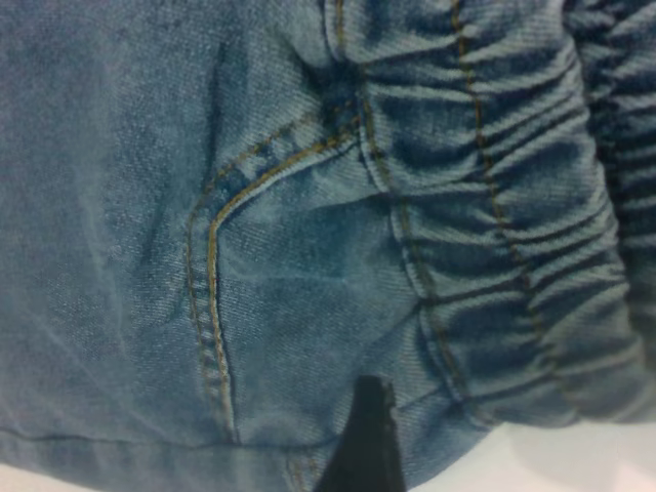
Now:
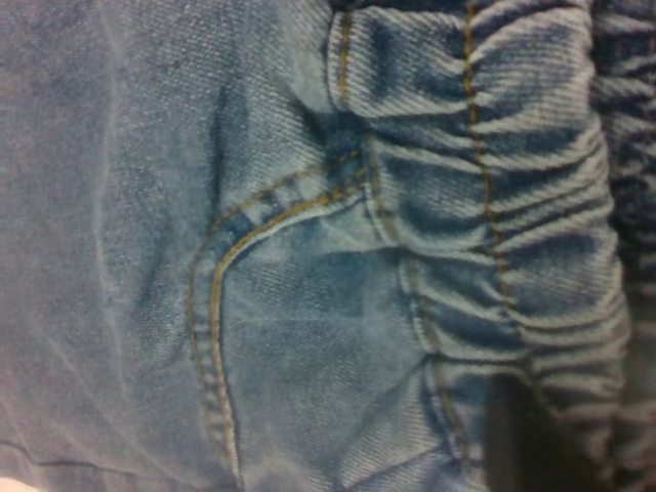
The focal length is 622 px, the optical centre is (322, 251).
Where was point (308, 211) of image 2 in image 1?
[301, 161]
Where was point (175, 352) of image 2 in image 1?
[174, 309]
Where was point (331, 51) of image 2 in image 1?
[328, 3]
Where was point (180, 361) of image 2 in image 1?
[179, 318]
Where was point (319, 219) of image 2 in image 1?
[311, 170]
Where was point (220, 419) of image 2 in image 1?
[217, 375]
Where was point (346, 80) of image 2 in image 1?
[343, 28]
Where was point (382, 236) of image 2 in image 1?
[375, 179]
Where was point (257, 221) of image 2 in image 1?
[251, 177]
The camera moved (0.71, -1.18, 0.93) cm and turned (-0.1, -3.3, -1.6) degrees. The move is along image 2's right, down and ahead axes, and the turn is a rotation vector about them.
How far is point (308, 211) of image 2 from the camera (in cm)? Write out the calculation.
Same point in image 1: (301, 161)
Lens distortion: small
Corrected for the turn = (301, 161) rotated by (0.1, 3.3, 1.6) degrees = (339, 160)
Parallax in y = 160 − 211 = -51 px
Pixels from centre = 160 − 251 = -91 px
Depth = (focal length × move down − pixels from centre × move ahead) / parallax = (622 × (-1.18) − (-91) × 0.93) / (-51) = (-733.96 − (-84.63)) / (-51) = -649.33 / (-51) = 12.7 cm
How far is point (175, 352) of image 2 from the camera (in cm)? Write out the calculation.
Same point in image 1: (174, 309)
Lens distortion: small
Corrected for the turn = (174, 309) rotated by (0.1, 3.3, 1.6) degrees = (210, 304)
Parallax in y = 304 − 352 = -48 px
Pixels from centre = 304 − 251 = 53 px
Depth = (focal length × move down − pixels from centre × move ahead) / parallax = (622 × (-1.18) − 53 × 0.93) / (-48) = (-733.96 − 49.29) / (-48) = -783.25 / (-48) = 16.3 cm
